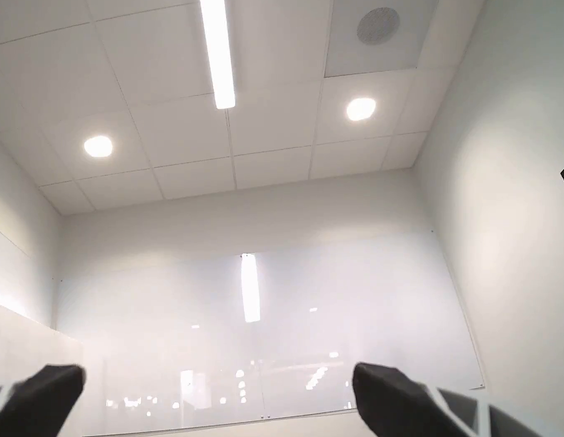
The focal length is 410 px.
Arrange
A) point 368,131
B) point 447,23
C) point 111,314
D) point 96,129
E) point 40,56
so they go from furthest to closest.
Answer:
point 368,131
point 111,314
point 96,129
point 447,23
point 40,56

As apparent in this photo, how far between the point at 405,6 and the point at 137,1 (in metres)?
1.411

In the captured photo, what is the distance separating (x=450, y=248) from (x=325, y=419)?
5.046 ft

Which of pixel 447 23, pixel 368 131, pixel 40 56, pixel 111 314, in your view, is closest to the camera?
pixel 40 56

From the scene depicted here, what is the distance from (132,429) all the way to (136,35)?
7.994 feet

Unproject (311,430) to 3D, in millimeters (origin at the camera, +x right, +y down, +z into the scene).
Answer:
(224, 1362, 2498)

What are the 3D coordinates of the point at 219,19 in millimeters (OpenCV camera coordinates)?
(-282, -953, 1928)

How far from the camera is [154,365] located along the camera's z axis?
268.0 centimetres

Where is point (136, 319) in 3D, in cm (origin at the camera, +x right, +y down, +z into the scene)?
(-106.5, 73.6, 284.5)

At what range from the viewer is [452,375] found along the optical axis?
270.8 cm

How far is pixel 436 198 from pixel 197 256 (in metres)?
1.886

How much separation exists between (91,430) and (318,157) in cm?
261.6

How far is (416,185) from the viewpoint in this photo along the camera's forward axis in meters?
3.505

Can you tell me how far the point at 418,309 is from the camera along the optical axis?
2947 millimetres

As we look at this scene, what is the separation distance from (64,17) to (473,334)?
10.352 ft

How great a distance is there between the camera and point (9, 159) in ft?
8.277

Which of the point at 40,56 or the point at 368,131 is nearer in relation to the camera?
the point at 40,56

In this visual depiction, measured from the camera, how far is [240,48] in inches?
90.49

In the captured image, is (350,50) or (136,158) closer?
(350,50)

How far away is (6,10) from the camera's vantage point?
1.758 meters

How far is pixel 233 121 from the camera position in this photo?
2761 mm

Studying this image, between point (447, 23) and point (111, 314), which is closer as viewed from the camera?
point (447, 23)

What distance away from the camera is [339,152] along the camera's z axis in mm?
3258
